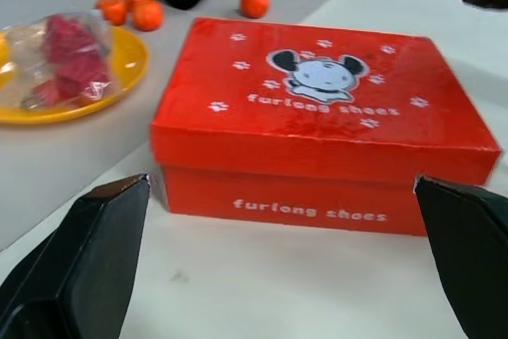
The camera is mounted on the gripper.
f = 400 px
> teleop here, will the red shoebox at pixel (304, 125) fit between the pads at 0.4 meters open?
yep
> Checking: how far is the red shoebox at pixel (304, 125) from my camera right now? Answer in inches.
10 inches
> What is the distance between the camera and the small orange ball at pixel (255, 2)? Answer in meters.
0.54 meters
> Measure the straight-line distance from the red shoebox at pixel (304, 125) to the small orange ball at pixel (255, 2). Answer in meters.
0.36 meters
